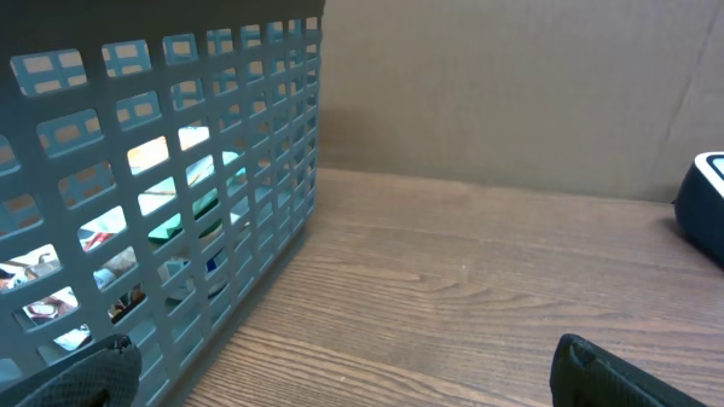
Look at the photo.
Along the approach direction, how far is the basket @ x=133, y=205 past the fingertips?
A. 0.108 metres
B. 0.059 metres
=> A. 0.108 metres
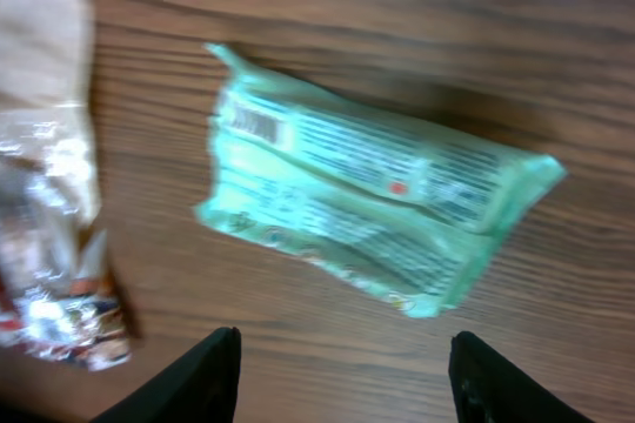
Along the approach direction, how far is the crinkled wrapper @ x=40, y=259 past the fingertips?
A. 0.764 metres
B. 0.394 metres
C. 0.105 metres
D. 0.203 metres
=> C. 0.105 metres
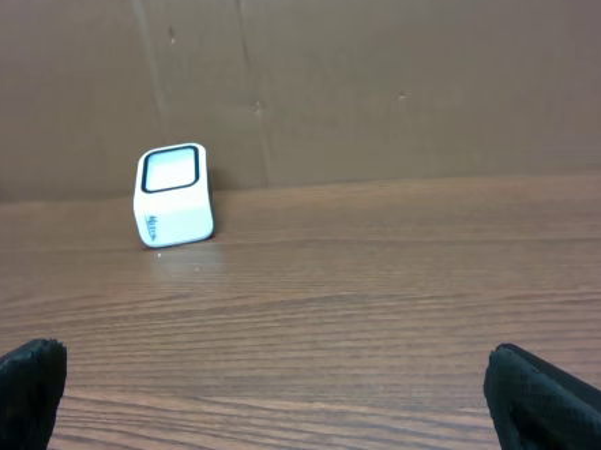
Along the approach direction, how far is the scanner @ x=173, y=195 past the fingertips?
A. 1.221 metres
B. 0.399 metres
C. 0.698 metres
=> B. 0.399 metres
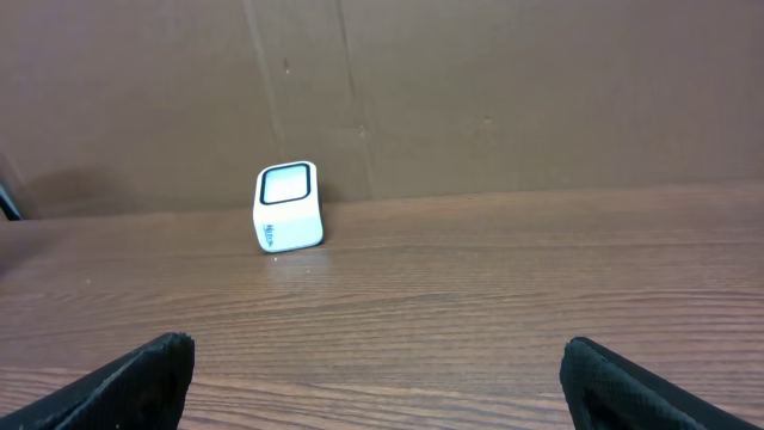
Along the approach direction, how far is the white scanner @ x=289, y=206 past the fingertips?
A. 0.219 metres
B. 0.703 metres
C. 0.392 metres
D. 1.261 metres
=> C. 0.392 metres
